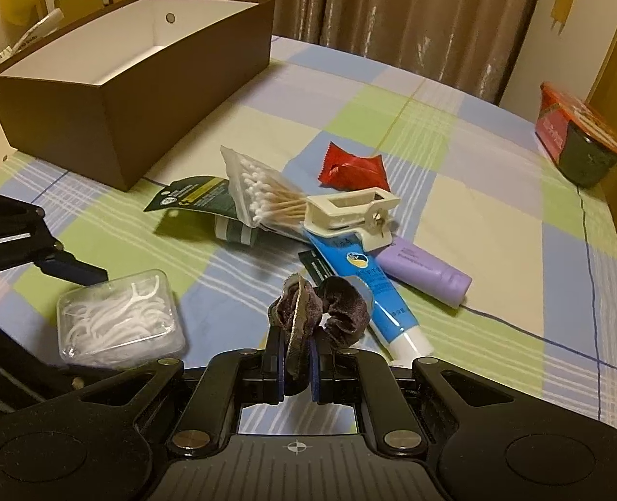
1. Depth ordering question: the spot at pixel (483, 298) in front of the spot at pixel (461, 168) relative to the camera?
yes
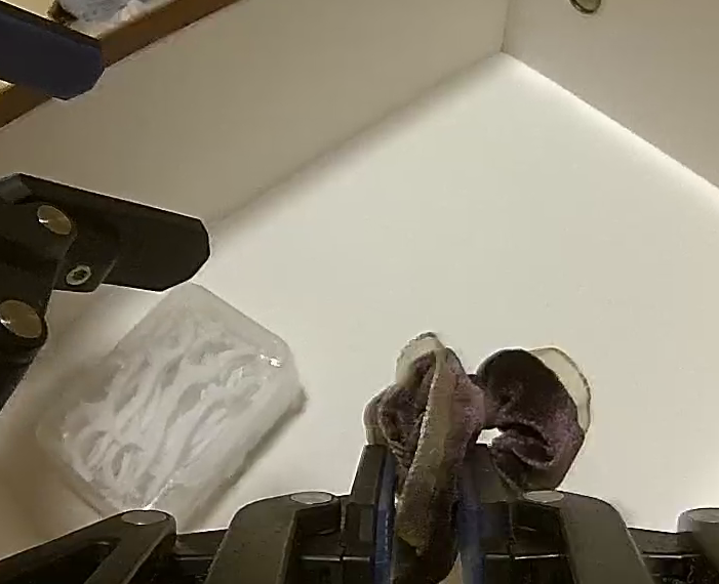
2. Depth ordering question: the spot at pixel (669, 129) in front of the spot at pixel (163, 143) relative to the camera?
no
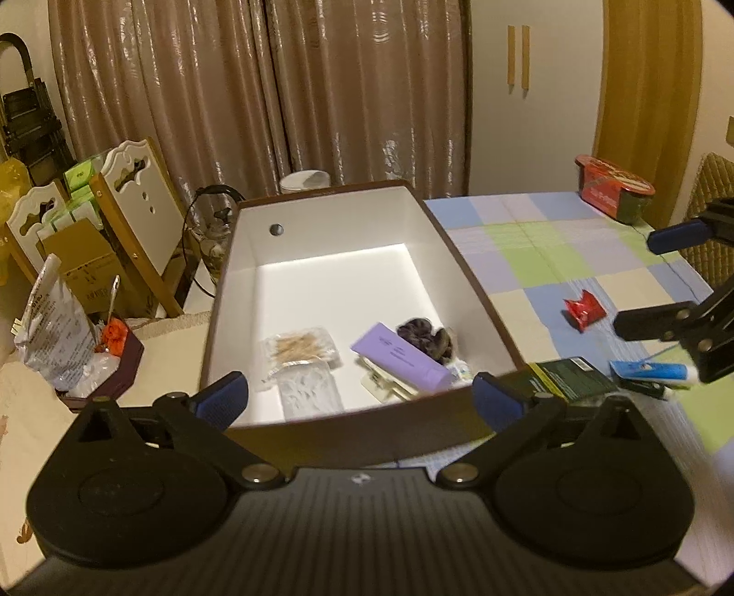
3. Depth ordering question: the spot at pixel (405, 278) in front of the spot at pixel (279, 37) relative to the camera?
yes
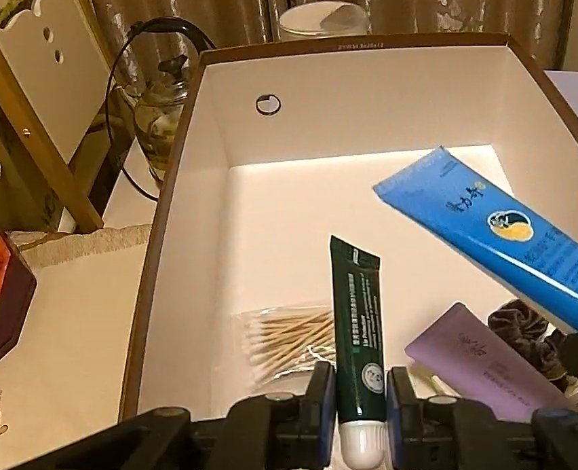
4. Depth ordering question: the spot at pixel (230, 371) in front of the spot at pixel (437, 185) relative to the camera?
no
